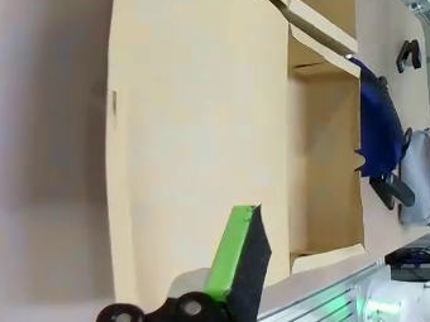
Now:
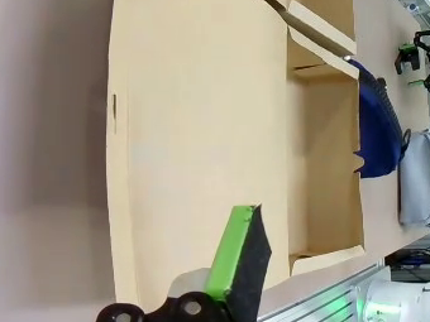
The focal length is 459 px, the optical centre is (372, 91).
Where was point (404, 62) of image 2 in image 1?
[405, 61]
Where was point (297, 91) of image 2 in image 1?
[298, 89]
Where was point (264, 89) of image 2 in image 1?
[265, 86]
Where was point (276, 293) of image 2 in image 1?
[275, 292]
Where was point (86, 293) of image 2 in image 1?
[85, 292]
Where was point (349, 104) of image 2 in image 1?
[350, 102]
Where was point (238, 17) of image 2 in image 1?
[239, 14]
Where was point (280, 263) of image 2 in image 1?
[279, 262]
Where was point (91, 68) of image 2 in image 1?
[92, 65]
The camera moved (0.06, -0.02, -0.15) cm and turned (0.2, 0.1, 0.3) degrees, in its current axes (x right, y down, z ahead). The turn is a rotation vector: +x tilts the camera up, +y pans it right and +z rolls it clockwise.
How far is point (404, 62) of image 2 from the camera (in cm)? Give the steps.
Same point in image 1: (405, 61)
Lens distortion: small
With the camera's turn undone = (405, 61) rotated by (-0.2, -0.1, -0.3) degrees = (404, 62)
Disparity in x = 404 - 404 = 0 px, too small to triangulate
Estimated depth ≈ 110.5 cm
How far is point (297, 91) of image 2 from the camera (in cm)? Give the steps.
Same point in image 1: (298, 89)
Lens distortion: small
With the camera's turn undone = (298, 89) rotated by (-0.2, -0.1, -0.3) degrees = (297, 91)
Disparity in x = 297 - 297 = 0 px, too small to triangulate
Estimated depth ≈ 62.2 cm
